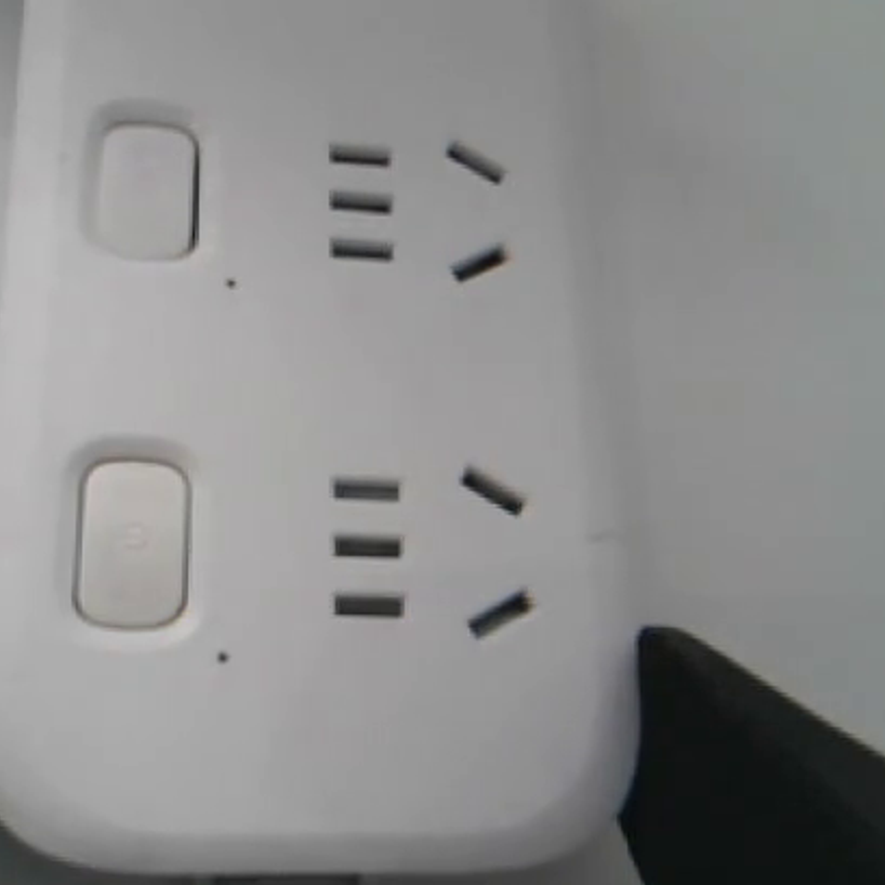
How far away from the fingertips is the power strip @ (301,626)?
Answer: around 20 mm
